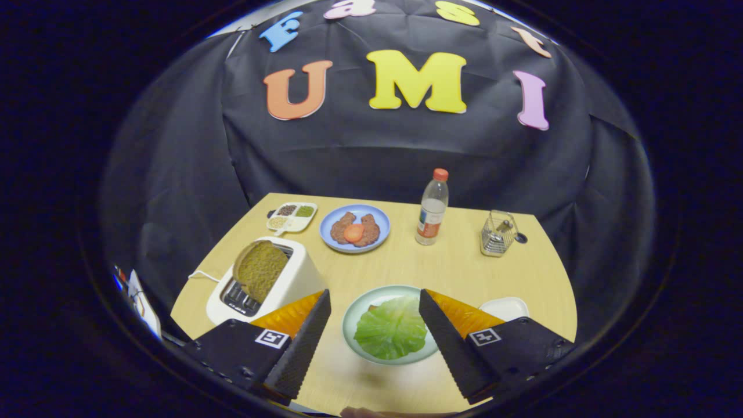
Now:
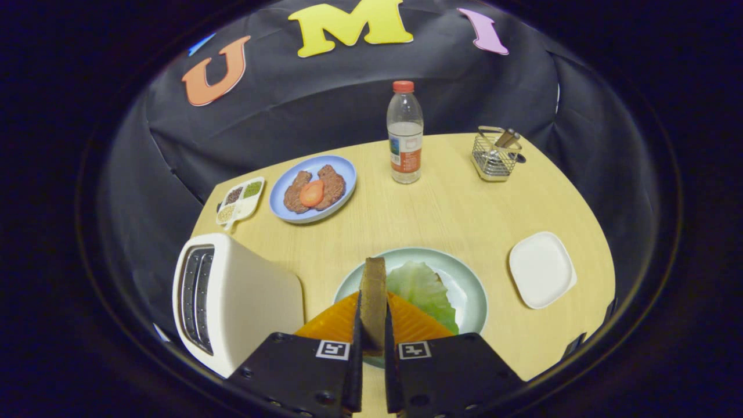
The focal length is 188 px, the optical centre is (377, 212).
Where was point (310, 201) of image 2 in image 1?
[351, 238]
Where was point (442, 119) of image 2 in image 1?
[471, 193]
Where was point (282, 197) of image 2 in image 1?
[330, 227]
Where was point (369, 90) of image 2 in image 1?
[418, 156]
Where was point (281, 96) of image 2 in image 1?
[349, 141]
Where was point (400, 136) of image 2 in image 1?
[428, 211]
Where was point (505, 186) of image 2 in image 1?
[498, 260]
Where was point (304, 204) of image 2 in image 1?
[346, 238]
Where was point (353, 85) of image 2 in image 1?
[408, 150]
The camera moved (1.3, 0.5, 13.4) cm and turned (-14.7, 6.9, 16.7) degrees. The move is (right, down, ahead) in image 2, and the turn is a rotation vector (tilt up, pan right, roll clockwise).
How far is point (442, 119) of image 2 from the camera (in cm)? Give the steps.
Match in image 1: (471, 193)
Lens distortion: too large to triangulate
Estimated depth ≈ 56.1 cm
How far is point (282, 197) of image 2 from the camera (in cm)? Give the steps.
Match in image 1: (330, 227)
Lens distortion: too large to triangulate
Estimated depth ≈ 37.8 cm
